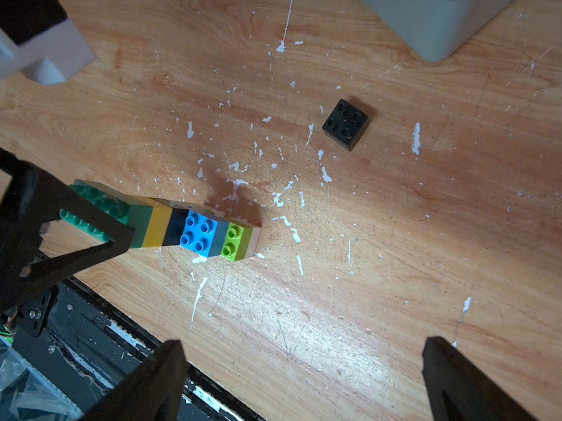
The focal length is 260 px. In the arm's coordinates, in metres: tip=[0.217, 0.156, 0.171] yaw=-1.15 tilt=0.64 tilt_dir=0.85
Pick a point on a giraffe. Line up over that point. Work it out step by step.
Giraffe: at (197, 231)
Going straight down, the gripper lands at: (354, 281)
Offset right in the picture ≈ -0.132 m
Offset up in the picture ≈ 0.041 m
Picture right, in the arm's axes = (cos(yaw), sin(yaw)) = (cos(-1.15), sin(-1.15)) = (0.408, -0.913)
Picture up, in the arm's axes = (-sin(yaw), cos(yaw)) = (0.913, 0.408)
Move = offset right * picture right + offset up * picture up = -0.132 * (0.408, -0.913) + 0.041 * (0.913, 0.408) = (-0.016, 0.137) m
Goal = tip + move = (0.217, 0.156) + (-0.016, 0.137) = (0.201, 0.293) m
Distance to move = sqrt((-0.016)^2 + 0.137^2) = 0.138 m
Lined up to begin with (within 0.02 m)? 0.138 >= 0.02, so no
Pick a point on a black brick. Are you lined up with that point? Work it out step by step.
Black brick: at (346, 124)
Going straight down, the gripper lands at: (354, 281)
Offset right in the picture ≈ -0.003 m
Offset up in the picture ≈ 0.135 m
Picture right, in the arm's axes = (cos(yaw), sin(yaw)) = (cos(-1.15), sin(-1.15)) = (0.408, -0.913)
Picture up, in the arm's axes = (-sin(yaw), cos(yaw)) = (0.913, 0.408)
Move = offset right * picture right + offset up * picture up = -0.003 * (0.408, -0.913) + 0.135 * (0.913, 0.408) = (0.122, 0.058) m
Goal = tip + move = (0.217, 0.156) + (0.122, 0.058) = (0.339, 0.214) m
Distance to move = sqrt(0.122^2 + 0.058^2) = 0.135 m
Lined up (within 0.02 m)? 0.135 >= 0.02, so no
